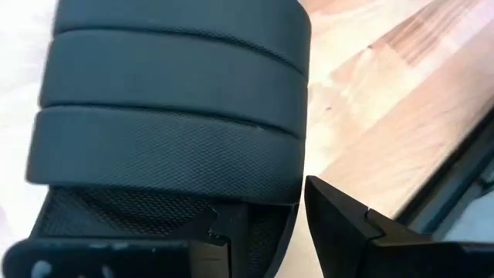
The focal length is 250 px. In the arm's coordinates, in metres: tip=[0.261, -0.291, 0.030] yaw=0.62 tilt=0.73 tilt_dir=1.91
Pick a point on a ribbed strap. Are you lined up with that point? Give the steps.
Ribbed strap: pixel (178, 93)
Going straight down, the gripper lands at: (272, 185)
Error right in the picture ~ -0.041 m
Error up in the picture ~ 0.025 m
Picture right, in the arm's axes = (cos(yaw), sin(yaw)) = (cos(0.62), sin(0.62)) = (0.814, 0.581)
Picture up, in the arm's axes = (-sin(yaw), cos(yaw)) = (-0.581, 0.814)
Move = error right * picture right + error up * picture up = -0.041 * (0.814, 0.581) + 0.025 * (-0.581, 0.814) = (-0.048, -0.003) m
New position = tip + move = (0.261, -0.291) + (-0.048, -0.003) = (0.213, -0.294) m
Length of the move = sqrt((-0.048)**2 + (-0.003)**2) = 0.048 m
Lined up (within 0.02 m)? 0.048 >= 0.02, so no
